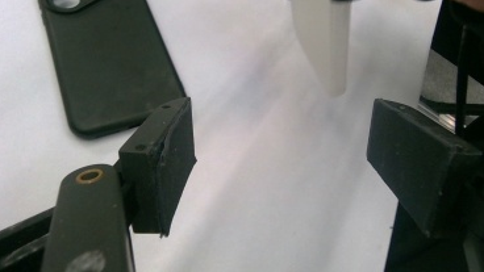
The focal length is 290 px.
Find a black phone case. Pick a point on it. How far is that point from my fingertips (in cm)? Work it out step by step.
Where the fingertips would meet: pixel (278, 119), depth ≈ 11.2 cm
Black phone case: pixel (117, 78), depth ≈ 19.9 cm
Forward = object depth − fingertip depth = 19.9 − 11.2 = 8.7 cm
Right of the fingertips ≈ -10.4 cm
Down from the fingertips ≈ -2.7 cm
Total distance = √(forward² + right² + down²) = √(8.7² + (-10.4)² + (-2.7)²) = 13.8 cm
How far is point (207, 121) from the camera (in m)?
0.216
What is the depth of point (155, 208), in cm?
7.1
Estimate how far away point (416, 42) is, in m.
0.354
